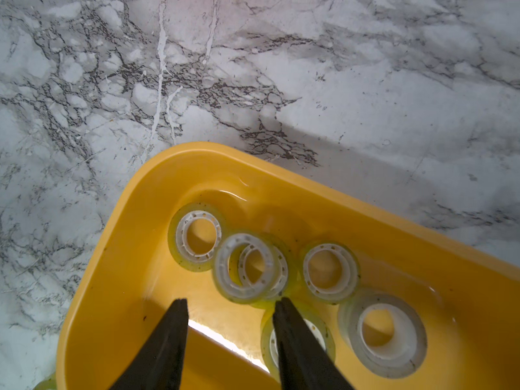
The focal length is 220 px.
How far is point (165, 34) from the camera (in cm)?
22.0
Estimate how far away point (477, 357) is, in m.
0.139
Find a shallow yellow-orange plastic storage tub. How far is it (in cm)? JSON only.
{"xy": [482, 304], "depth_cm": 13.4}
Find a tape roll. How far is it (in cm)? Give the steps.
Location: (393, 359)
Edge pixels: (355, 354), (414, 310)
Apparent size = √((414 − 355)² + (354 − 310)²) = 74 px
True size ≈ 4.6 cm
Depth = focal length × true size ÷ apparent size = 220 × 4.6 ÷ 74 = 13.7 cm
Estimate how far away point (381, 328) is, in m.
0.156
